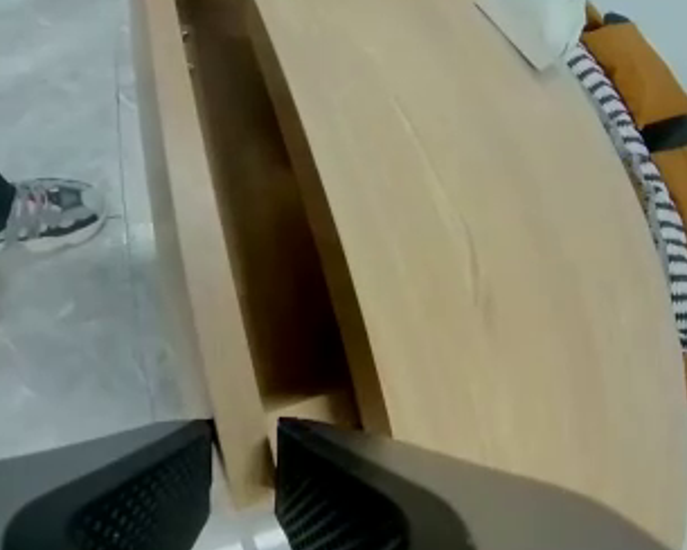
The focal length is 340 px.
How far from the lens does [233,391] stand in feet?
0.338

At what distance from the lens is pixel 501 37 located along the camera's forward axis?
11.35 inches

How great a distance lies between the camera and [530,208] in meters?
0.188

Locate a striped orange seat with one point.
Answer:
(681, 203)

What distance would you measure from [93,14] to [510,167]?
2.863 ft

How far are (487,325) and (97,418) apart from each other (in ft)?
1.610

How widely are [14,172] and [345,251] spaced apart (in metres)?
0.604

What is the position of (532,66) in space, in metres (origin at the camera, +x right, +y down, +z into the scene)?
(0.202, -0.201, 0.306)

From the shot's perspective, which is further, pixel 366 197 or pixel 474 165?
pixel 474 165

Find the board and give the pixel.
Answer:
[176,131]

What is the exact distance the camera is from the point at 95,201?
1.343ft

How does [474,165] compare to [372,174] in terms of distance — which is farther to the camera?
[474,165]

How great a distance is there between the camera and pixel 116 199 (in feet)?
1.493

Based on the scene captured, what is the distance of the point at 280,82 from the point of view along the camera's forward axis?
120mm

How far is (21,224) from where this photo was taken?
31.4 cm

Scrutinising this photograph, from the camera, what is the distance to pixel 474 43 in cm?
23.7

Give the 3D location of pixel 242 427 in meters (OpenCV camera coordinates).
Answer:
(-0.031, 0.050, 0.102)

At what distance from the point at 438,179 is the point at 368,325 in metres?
0.077

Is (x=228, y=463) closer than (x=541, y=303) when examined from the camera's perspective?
Yes
